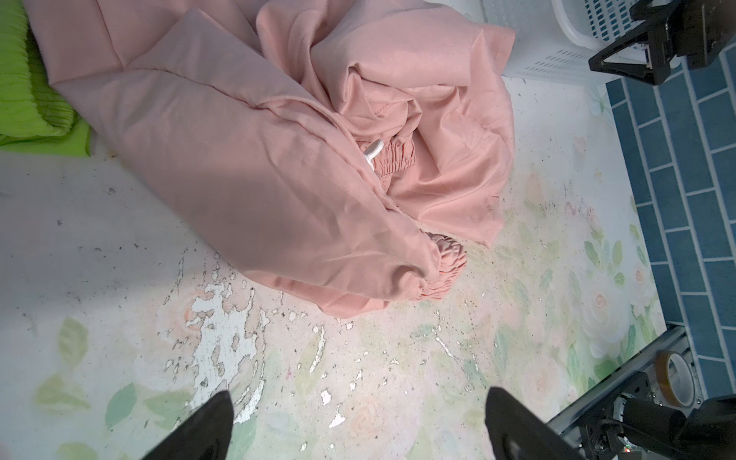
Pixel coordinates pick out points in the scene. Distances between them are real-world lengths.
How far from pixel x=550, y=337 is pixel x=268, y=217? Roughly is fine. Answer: around 43 cm
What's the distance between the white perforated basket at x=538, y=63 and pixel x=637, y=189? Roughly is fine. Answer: around 45 cm
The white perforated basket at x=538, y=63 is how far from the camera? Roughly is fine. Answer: around 36 cm
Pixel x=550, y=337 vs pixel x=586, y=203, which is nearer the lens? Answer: pixel x=550, y=337
